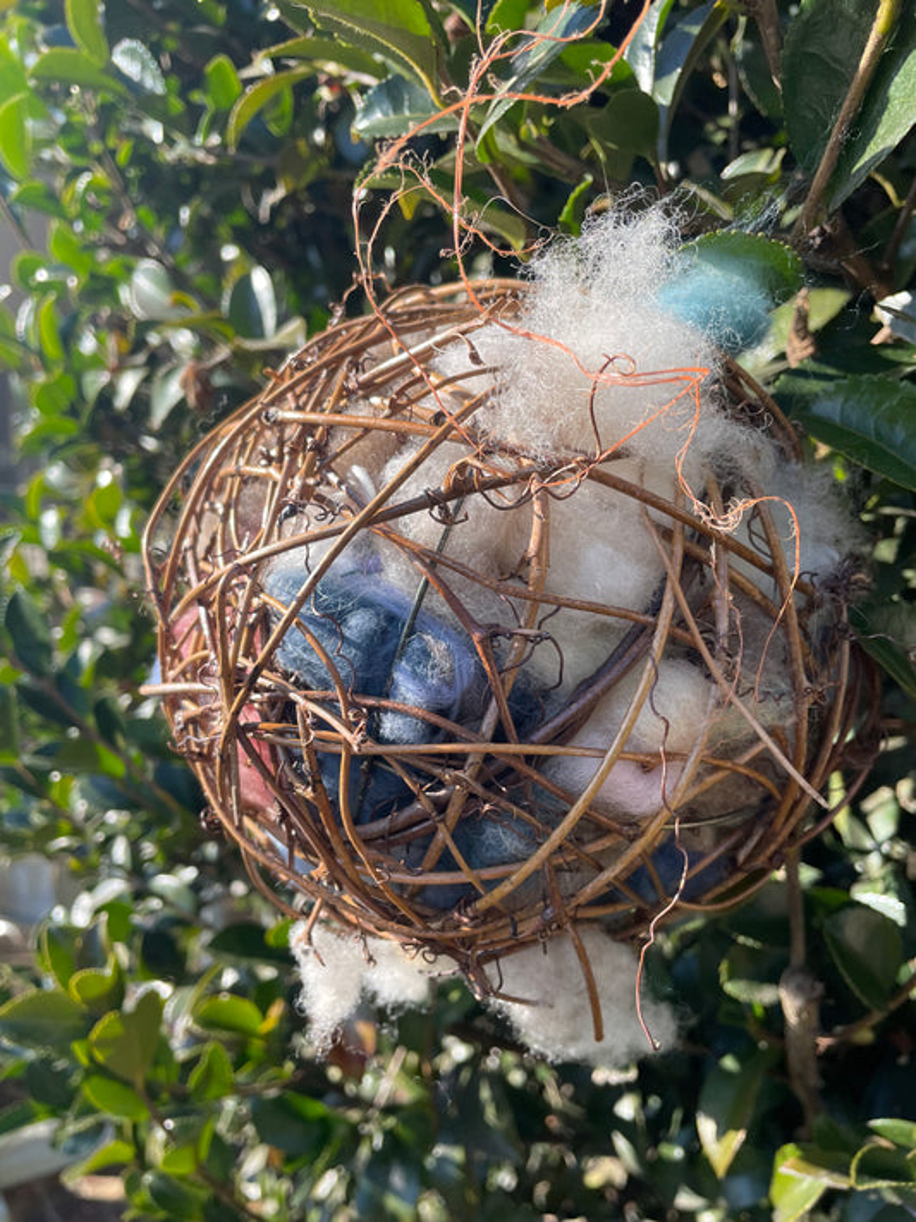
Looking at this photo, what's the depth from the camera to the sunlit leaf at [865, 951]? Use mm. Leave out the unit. 321
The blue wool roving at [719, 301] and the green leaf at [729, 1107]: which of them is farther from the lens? green leaf
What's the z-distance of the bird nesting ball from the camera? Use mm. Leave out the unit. 243
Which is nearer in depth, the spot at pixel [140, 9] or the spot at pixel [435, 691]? spot at pixel [435, 691]
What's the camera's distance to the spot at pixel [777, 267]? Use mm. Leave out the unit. 265
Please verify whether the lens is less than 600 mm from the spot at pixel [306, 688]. yes
